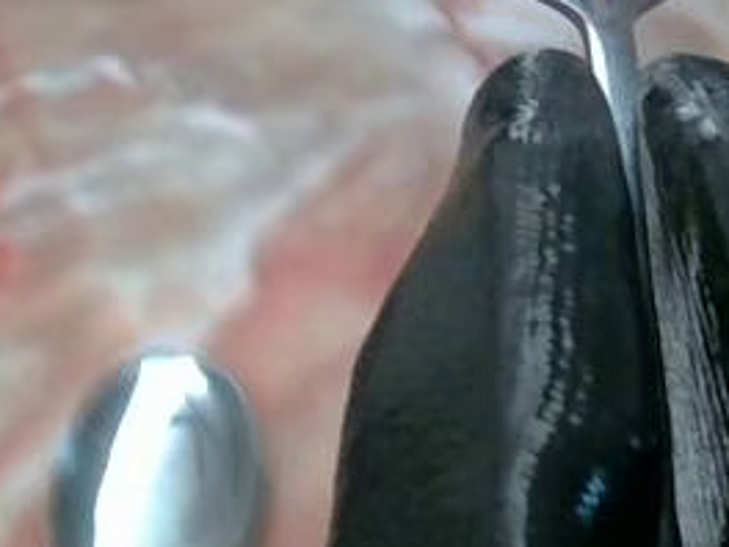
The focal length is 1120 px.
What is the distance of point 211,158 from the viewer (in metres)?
0.33

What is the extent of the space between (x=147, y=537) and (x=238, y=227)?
11.4 centimetres

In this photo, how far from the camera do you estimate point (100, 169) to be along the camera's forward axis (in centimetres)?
33.1

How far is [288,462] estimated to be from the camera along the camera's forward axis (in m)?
0.22

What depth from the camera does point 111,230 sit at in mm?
304

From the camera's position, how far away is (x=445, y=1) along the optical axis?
38.7 cm

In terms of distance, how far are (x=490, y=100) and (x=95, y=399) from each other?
0.16 meters

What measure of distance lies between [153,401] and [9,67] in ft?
0.74

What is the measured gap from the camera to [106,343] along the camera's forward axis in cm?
26.4

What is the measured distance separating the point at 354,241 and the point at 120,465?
94 millimetres

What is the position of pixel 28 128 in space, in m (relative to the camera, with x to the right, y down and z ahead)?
(-0.106, -0.047, 0.360)

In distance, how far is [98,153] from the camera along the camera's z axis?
0.34m

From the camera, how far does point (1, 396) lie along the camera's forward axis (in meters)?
0.26

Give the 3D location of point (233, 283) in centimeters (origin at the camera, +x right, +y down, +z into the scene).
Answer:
(-3.1, 0.2, 27.4)

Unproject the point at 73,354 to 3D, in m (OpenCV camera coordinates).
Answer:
(-0.066, 0.018, 0.262)

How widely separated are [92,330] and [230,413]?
5.8cm

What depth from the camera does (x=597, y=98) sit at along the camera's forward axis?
8.6 centimetres

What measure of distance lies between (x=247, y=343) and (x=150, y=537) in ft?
0.21
